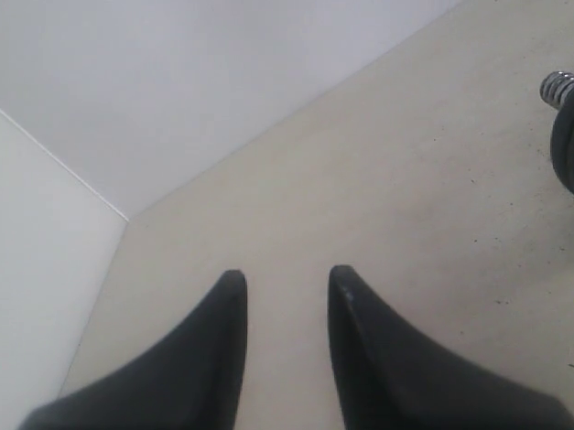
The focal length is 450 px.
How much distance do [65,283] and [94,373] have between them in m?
0.177

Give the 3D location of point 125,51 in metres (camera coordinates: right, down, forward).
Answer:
(-0.208, -0.211, 0.578)

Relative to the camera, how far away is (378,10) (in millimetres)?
570

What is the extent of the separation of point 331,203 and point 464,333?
0.668 ft

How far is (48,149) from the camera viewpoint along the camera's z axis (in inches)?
25.89

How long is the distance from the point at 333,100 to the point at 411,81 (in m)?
0.121

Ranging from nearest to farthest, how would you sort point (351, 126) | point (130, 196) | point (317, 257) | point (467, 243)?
point (467, 243) → point (317, 257) → point (351, 126) → point (130, 196)

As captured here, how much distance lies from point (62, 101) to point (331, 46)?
37.4 cm

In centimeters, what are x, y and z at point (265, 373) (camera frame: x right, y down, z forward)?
(-1.6, 12.1, 35.3)

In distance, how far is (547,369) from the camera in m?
0.244

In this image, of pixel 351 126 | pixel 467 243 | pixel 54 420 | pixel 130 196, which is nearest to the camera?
pixel 54 420

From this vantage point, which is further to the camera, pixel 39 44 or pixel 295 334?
pixel 39 44

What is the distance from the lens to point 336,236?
0.418 metres

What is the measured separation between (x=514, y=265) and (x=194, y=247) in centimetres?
36.9

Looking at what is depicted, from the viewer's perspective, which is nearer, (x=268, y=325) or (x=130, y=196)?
(x=268, y=325)

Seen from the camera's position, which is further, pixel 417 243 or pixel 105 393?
pixel 417 243

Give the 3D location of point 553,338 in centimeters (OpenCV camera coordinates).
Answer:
(14.6, 6.7, 25.3)

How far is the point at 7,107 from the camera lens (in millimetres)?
619

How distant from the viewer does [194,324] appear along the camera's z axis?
9.0cm

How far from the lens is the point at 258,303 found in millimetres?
416

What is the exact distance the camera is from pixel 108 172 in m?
0.689

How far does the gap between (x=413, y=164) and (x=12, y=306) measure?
19.21 inches

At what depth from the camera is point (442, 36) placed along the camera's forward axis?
57.0cm
